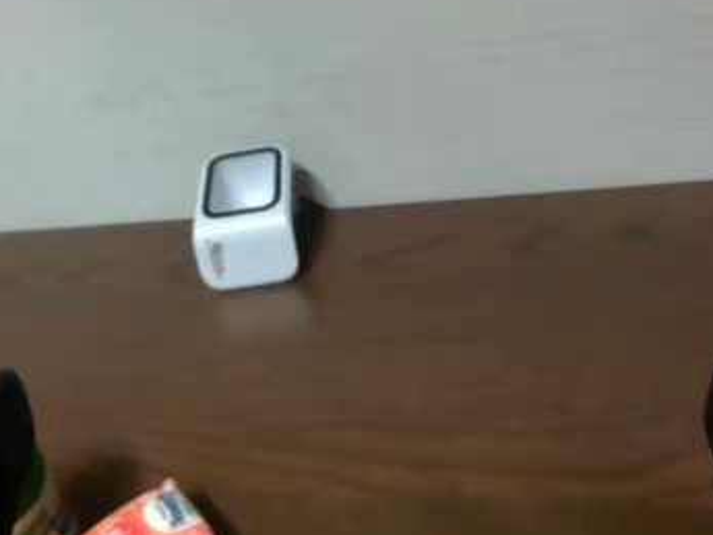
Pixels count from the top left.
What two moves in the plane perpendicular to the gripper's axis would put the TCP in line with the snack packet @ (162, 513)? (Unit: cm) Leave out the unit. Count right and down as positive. (-10.3, 23.8)
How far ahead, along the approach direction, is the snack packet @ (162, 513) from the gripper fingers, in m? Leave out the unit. 0.172
